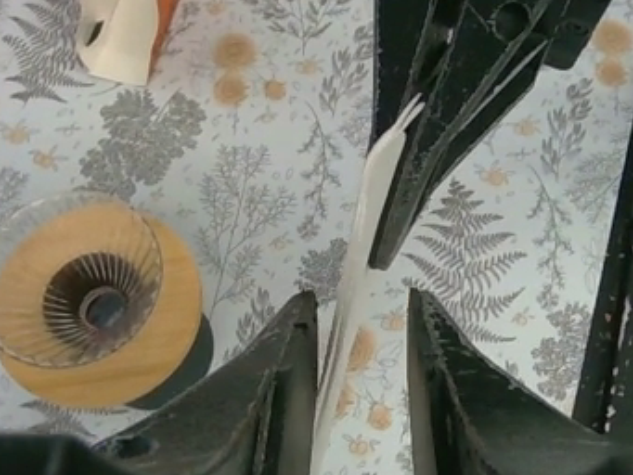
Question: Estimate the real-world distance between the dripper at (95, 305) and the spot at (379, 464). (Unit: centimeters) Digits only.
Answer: 23.6

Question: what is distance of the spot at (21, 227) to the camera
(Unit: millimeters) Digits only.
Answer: 411

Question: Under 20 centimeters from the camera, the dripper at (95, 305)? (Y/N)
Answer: N

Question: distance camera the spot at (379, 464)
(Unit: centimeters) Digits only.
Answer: 53.6

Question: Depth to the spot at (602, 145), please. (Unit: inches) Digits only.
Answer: 24.7

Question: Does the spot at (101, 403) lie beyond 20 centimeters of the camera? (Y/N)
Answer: Y

